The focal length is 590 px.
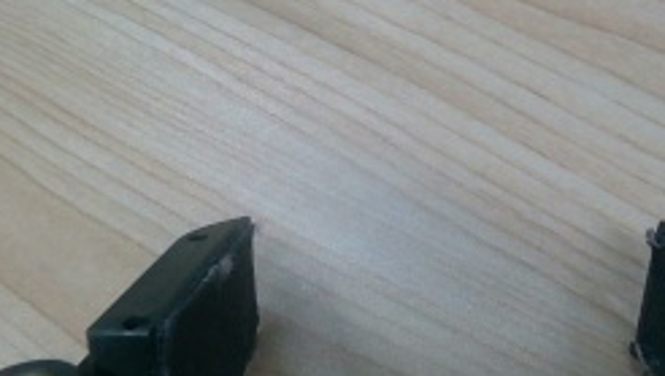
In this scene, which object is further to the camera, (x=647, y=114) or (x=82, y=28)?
(x=82, y=28)

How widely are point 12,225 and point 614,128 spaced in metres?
0.126

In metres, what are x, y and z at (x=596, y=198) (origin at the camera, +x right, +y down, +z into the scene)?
(0.053, 0.002, 0.114)

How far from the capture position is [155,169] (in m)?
0.128

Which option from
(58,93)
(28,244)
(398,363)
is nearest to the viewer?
(398,363)

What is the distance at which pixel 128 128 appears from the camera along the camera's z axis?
0.134m

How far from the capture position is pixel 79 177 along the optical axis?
0.128 m

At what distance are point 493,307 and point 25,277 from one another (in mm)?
88

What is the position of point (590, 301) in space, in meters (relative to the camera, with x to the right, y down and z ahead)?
(0.048, 0.021, 0.103)

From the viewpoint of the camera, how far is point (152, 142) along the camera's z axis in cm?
13.2

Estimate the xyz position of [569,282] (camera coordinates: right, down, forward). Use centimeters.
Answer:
(4.4, 1.8, 10.5)

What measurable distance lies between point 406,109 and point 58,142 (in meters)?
0.076

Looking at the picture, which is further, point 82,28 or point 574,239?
point 82,28

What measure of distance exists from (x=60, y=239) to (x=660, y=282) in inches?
4.26

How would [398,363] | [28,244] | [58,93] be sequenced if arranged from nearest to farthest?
[398,363], [28,244], [58,93]

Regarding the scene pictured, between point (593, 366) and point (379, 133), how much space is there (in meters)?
0.063

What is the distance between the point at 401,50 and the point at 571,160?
0.048 metres

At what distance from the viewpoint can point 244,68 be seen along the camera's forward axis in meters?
0.141

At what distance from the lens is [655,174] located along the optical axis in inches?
4.57

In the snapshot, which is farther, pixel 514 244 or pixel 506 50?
pixel 506 50

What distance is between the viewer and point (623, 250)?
0.108 metres

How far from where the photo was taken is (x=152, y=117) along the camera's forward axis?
13.6 cm

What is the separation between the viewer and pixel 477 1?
0.148m
